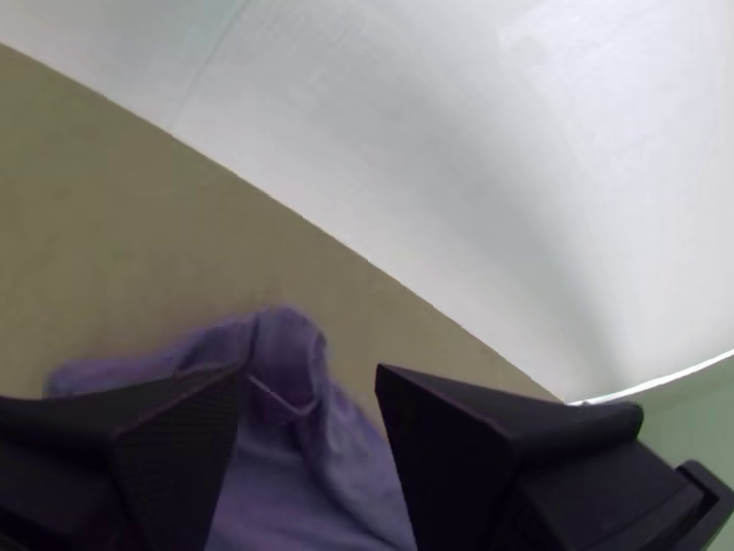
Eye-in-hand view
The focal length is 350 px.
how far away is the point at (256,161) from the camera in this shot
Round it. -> 26 centimeters
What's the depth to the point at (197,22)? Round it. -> 16 centimeters
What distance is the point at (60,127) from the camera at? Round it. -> 13 centimeters
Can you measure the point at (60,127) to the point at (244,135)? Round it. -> 14 centimeters
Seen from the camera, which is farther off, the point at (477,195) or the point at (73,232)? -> the point at (477,195)
